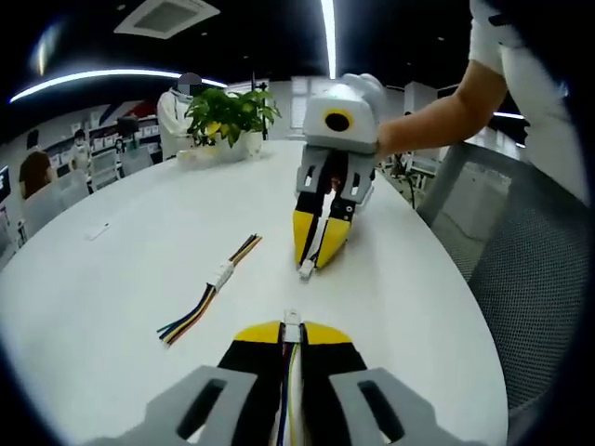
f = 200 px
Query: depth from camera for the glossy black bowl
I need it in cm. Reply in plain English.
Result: I don't see a glossy black bowl.
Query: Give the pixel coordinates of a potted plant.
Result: (228, 111)
